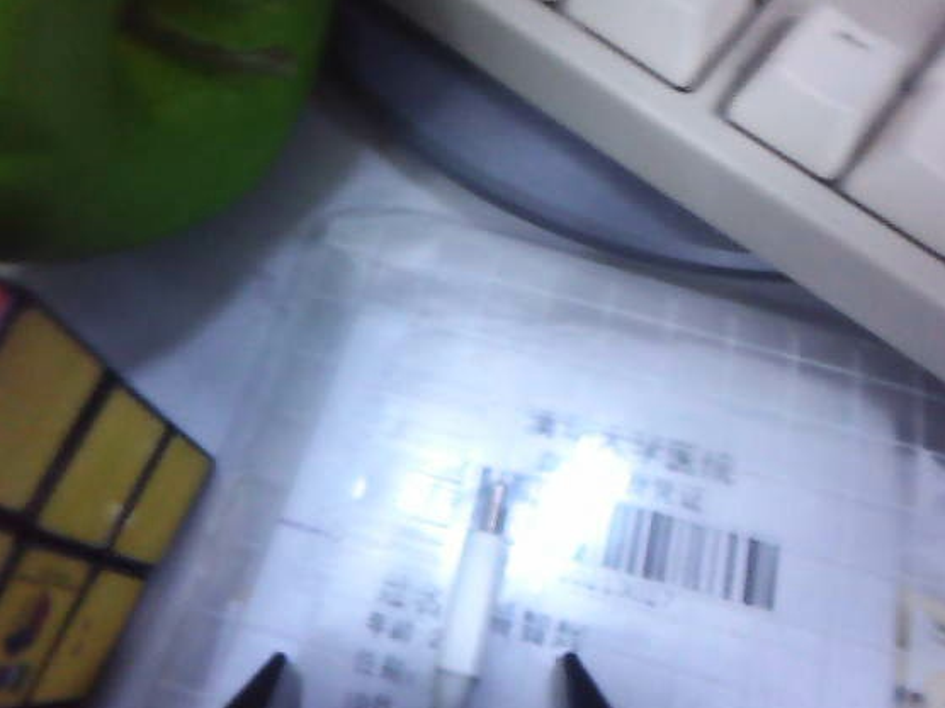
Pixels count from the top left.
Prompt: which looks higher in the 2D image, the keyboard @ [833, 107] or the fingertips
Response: The keyboard @ [833, 107]

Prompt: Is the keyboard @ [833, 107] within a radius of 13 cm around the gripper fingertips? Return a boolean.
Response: True

